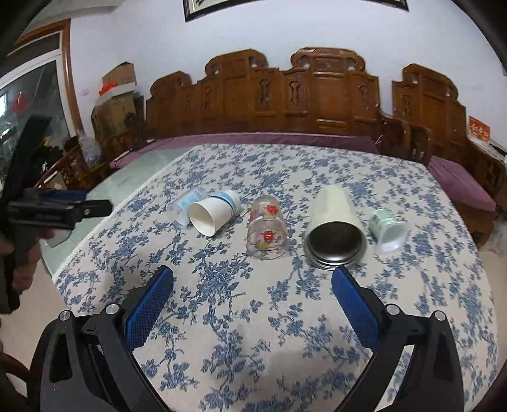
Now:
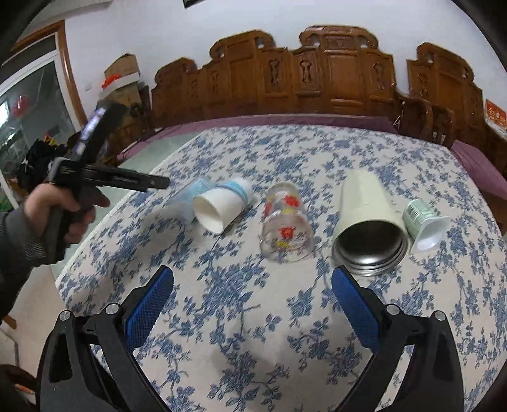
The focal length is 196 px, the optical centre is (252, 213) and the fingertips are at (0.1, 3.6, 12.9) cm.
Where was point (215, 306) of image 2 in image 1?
[207, 294]
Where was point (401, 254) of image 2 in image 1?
[361, 252]
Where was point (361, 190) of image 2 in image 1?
[328, 201]
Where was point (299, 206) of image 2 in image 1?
[278, 214]
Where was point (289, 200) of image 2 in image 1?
[270, 209]
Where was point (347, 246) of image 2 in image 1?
[316, 246]
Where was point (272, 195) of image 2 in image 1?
[256, 204]
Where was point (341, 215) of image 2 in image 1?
[310, 221]
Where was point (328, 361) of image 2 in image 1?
[303, 337]
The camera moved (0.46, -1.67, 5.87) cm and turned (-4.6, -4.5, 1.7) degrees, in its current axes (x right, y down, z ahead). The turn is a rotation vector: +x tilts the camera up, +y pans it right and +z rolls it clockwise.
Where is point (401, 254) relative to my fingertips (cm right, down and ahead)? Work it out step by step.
Same point in image 1: (361, 252)
Lens distortion: too large to triangulate
Estimated depth ≈ 16.9 cm
Right of the camera ≈ 16.8 cm
Down from the camera ≈ 4.6 cm
Offset = (right, down, depth) - fingertips = (16.8, 4.6, 16.9) - (0.1, 3.6, 12.9) = (16.7, 1.0, 4.0) cm
Is that point where the fingertips would close? no
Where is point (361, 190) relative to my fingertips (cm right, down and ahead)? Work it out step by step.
Same point in image 1: (328, 201)
Lens distortion: too large to triangulate
Estimated depth ≈ 21.0 cm
Right of the camera ≈ 13.2 cm
Down from the camera ≈ -2.8 cm
Offset = (right, down, depth) - fingertips = (13.2, -2.8, 21.0) - (0.1, 3.6, 12.9) = (13.1, -6.4, 8.1) cm
Is that point where the fingertips would close? no
